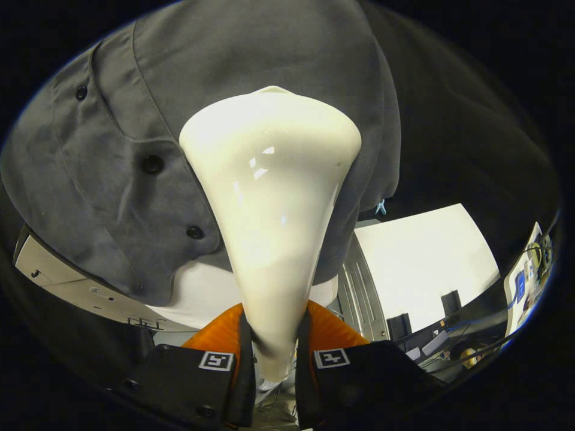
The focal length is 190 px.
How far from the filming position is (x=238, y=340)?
0.253ft

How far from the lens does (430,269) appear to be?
43.2 cm

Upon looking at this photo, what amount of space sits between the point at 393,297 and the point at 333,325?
45.4 centimetres

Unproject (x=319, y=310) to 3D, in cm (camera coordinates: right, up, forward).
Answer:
(2.2, -7.1, 11.0)

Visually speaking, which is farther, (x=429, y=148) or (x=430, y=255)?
(x=429, y=148)

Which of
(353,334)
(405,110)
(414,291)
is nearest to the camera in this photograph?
(353,334)

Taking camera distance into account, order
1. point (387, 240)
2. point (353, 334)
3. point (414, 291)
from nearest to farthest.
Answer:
point (353, 334), point (414, 291), point (387, 240)

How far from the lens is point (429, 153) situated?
71.6 centimetres

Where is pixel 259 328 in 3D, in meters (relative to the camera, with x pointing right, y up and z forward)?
(-0.015, -0.077, 0.095)

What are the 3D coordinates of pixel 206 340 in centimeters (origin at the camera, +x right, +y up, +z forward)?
(-4.1, -7.5, 7.3)

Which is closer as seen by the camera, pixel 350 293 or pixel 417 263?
pixel 417 263

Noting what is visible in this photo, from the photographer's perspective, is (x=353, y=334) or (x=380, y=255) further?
(x=380, y=255)

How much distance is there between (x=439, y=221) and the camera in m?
0.52

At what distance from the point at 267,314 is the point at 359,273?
1.810ft

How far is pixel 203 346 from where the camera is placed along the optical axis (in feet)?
0.22

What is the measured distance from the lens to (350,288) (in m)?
0.70

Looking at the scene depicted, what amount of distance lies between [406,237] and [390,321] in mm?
300

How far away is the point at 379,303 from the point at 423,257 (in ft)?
0.70

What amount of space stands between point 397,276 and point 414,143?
77.9 centimetres

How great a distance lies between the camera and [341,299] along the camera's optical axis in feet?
2.89

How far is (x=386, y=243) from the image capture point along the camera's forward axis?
0.52 meters

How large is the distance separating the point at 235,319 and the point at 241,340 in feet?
0.07

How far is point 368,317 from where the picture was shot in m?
0.50
